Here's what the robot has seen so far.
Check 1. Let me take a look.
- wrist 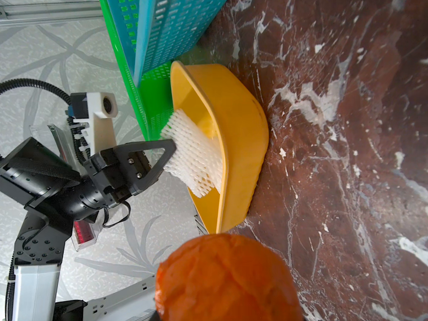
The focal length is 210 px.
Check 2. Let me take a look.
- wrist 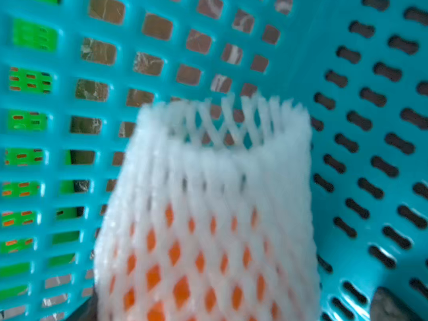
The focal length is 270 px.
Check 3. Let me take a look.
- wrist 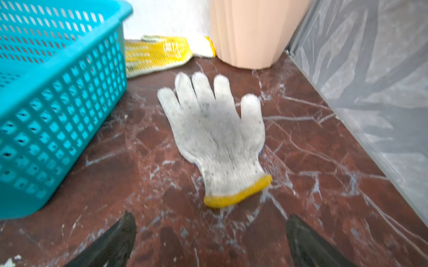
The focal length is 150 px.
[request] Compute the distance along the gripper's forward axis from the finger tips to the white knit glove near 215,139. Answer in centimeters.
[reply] 11.4
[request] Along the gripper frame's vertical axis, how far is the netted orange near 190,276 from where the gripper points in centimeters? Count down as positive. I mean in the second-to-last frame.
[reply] -3.0
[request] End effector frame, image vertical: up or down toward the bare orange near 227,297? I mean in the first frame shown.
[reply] up
